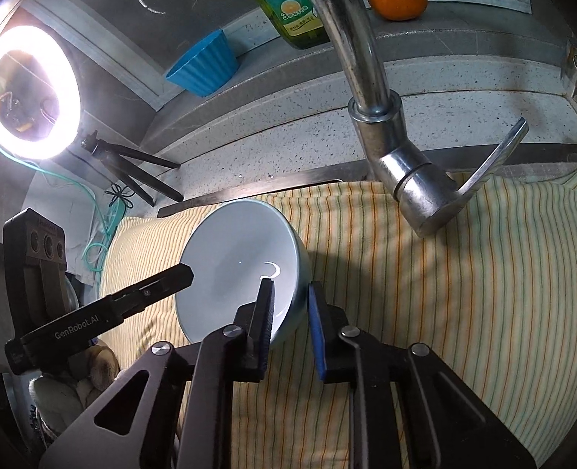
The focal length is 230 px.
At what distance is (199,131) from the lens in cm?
33.3

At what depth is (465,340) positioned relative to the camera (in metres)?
0.107

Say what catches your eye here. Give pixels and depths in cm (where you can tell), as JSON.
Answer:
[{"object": "ring light", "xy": [30, 91]}, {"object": "steel faucet", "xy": [399, 170], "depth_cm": 13.0}, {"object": "bowl", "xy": [233, 261], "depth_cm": 17.5}]

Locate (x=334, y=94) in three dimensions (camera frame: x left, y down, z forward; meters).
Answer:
(-0.056, -0.172, 0.246)

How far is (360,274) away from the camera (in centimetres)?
15.9

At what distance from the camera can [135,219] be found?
414 mm

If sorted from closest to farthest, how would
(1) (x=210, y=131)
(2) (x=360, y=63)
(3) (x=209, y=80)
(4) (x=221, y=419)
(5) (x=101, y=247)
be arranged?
1. (4) (x=221, y=419)
2. (2) (x=360, y=63)
3. (3) (x=209, y=80)
4. (1) (x=210, y=131)
5. (5) (x=101, y=247)

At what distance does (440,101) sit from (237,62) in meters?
0.285

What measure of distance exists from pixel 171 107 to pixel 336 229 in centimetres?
40.7

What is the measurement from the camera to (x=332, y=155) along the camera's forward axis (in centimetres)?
24.8

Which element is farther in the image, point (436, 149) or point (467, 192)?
point (436, 149)

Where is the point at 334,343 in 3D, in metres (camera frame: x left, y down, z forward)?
(-0.017, 0.039, 0.077)

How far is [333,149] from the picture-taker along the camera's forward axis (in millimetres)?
250

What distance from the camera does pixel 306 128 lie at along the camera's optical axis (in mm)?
283

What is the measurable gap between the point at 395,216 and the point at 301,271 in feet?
0.283

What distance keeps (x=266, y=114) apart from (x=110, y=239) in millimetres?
519

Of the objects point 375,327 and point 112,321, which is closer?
point 112,321

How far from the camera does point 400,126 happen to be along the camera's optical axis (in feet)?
0.389
